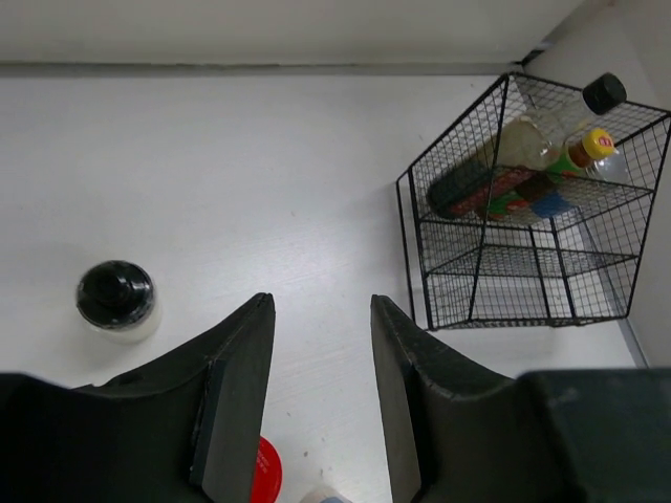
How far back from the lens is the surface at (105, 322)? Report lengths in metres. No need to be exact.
around 0.32 metres
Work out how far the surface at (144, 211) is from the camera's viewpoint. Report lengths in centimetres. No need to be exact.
around 47 centimetres
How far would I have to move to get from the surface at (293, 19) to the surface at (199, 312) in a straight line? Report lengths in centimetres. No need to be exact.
around 39 centimetres
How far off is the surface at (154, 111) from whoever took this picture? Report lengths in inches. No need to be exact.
around 20 inches
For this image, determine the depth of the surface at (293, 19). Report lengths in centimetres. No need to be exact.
around 53 centimetres
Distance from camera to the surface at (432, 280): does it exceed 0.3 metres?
yes
